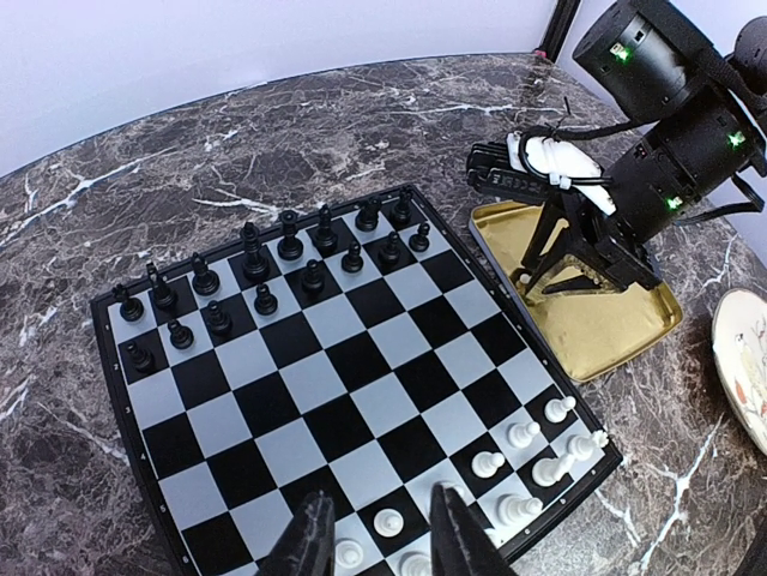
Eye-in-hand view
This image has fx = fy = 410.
The distance separating the white chessman near 549,471 from the fingertips is 6.6 inches.
For the fingertips to be even with the chessboard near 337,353, the arm must advance 6.1 inches.
The remaining forward travel before the fingers are even with the white pawn near 557,408 is 5.1 inches.
Along the tool axis, the gold tray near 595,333 sits beyond the tool tip by 8.1 inches.
Measured sideways from the fingers, the position of the gold tray is 7.1 inches right.
The sideways correction needed to align the end effector with the chessboard is 1.0 inches left.
The lateral offset of the white pawn near 557,408 from the gripper fingertips is 4.6 inches right.
